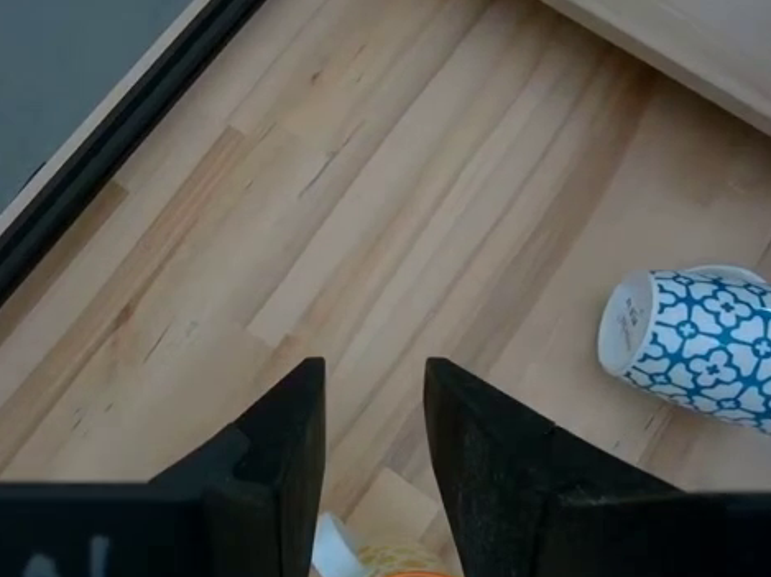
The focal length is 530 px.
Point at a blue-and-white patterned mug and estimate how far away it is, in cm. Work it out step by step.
Position in the image: (735, 346)
Edge pixels: (714, 415), (757, 277)
Size in the image = sqrt((757 - 714)^2 + (415 - 277)^2) = 145 px
Actual size: about 8.0 cm
Distance from the camera = focal length * actual size / size in the image = 530 * 8.0 / 145 = 29.2 cm
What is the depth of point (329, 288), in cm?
34.4
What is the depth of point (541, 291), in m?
0.349
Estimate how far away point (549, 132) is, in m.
0.370
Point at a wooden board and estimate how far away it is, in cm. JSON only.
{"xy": [757, 48], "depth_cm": 33.7}
